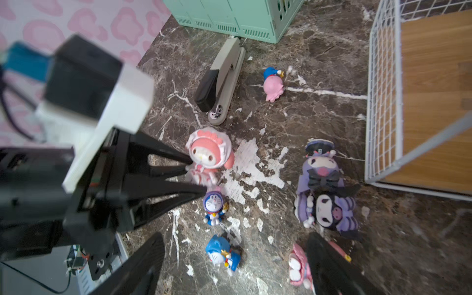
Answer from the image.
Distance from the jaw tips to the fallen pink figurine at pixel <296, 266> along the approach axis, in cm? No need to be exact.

Around 4 cm.

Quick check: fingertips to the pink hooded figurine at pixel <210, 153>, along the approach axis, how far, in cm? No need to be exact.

Around 9 cm.

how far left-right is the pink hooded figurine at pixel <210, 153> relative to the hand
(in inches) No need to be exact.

Left 1 in.

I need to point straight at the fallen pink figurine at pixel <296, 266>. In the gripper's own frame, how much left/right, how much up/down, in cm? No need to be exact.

Right 6 cm, down 8 cm.

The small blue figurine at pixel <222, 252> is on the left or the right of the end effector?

Left.

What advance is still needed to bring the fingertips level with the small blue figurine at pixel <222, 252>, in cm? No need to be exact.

Around 7 cm.

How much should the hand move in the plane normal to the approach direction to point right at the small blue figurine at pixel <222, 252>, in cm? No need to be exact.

Left 2 cm, down 11 cm.

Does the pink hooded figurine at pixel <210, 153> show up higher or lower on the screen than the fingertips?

Higher.

